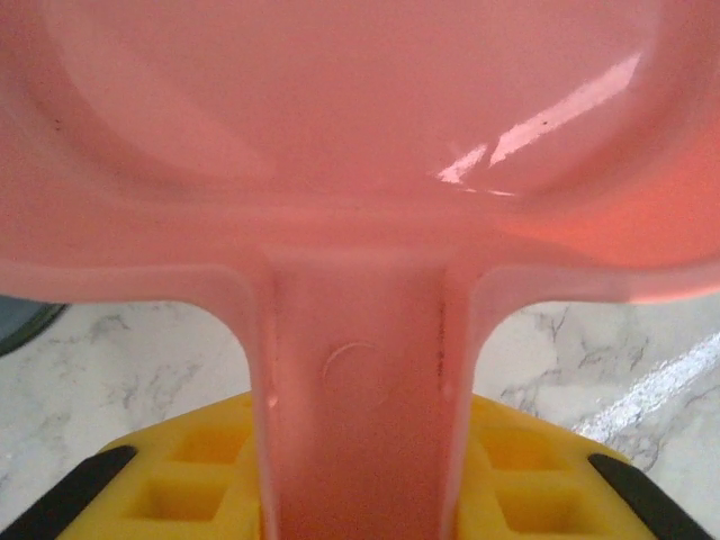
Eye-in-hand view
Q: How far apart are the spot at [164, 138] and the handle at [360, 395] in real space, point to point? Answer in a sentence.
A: It's about 5.6 cm.
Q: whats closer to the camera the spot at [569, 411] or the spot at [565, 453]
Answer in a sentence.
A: The spot at [565, 453] is in front.
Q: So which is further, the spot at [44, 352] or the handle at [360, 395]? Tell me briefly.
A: The spot at [44, 352].
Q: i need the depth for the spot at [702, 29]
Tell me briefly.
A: About 7.0 cm from the camera.
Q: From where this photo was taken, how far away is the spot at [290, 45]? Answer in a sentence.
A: The depth is 7.1 cm.
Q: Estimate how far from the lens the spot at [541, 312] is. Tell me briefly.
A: Roughly 21.8 cm from the viewpoint.
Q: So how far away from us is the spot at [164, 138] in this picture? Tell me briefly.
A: Roughly 7.6 cm from the viewpoint.
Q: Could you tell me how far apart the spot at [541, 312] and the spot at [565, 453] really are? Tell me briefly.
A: Roughly 16.8 cm.
